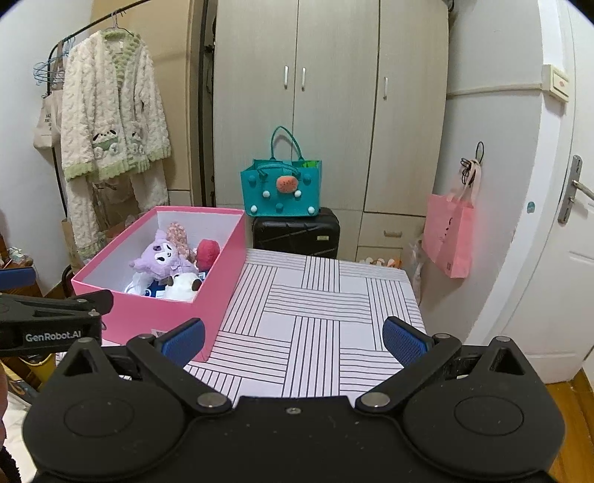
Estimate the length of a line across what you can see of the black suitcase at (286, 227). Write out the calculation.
True size ≈ 34.2 cm
Opposite edges: (253, 223), (339, 234)
Size in pixels = √((339 - 253)² + (234 - 223)²) = 87 px
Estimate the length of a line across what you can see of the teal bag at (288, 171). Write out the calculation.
True size ≈ 29.1 cm
Opposite edges: (242, 171), (321, 171)
Size in pixels = 321 - 242 = 79 px
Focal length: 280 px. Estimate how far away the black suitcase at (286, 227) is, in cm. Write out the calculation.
Distance = focal length · true size / size in pixels = 280 · 34.2 / 87 = 110.1 cm
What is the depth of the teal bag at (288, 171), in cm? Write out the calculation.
Distance = focal length · true size / size in pixels = 280 · 29.1 / 79 = 103.1 cm
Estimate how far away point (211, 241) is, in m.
0.485
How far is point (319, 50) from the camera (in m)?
0.890
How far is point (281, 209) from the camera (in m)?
1.059
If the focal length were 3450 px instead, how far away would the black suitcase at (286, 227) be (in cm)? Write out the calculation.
Distance = focal length · true size / size in pixels = 3450 · 34.2 / 87 = 1356.2 cm
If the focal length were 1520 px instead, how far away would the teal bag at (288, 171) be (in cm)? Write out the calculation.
Distance = focal length · true size / size in pixels = 1520 · 29.1 / 79 = 559.9 cm
